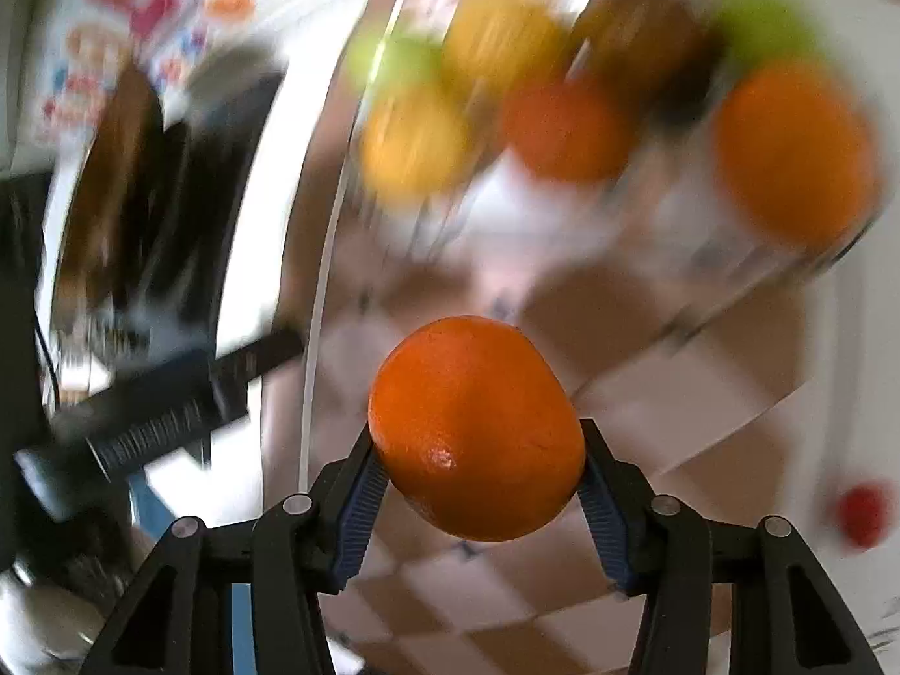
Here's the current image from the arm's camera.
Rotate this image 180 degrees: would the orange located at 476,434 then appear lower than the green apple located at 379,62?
no

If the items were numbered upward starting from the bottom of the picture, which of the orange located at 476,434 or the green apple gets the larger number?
the green apple

